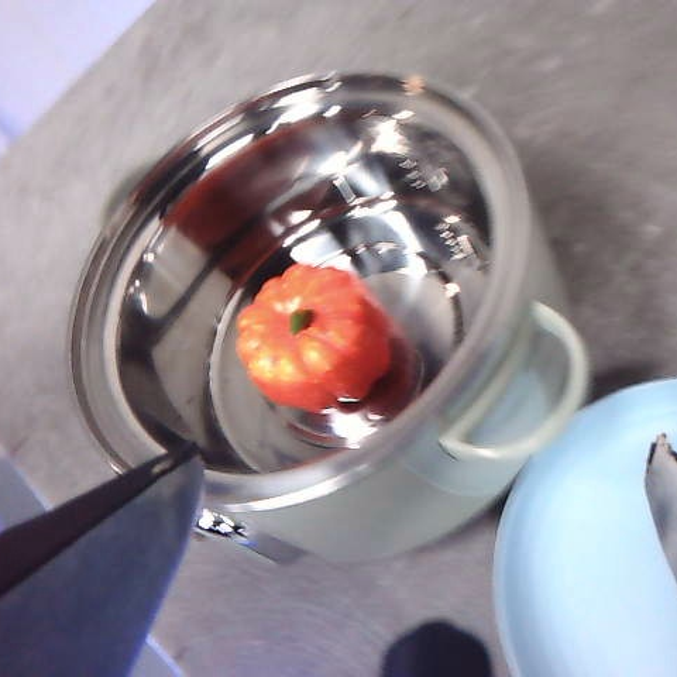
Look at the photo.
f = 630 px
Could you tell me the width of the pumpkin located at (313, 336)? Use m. approx. 0.073 m
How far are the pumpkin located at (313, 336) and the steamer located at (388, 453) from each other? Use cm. approx. 9.8 cm
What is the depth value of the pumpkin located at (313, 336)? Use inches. approx. 12.4 in
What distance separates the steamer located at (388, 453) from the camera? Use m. approx. 0.239 m
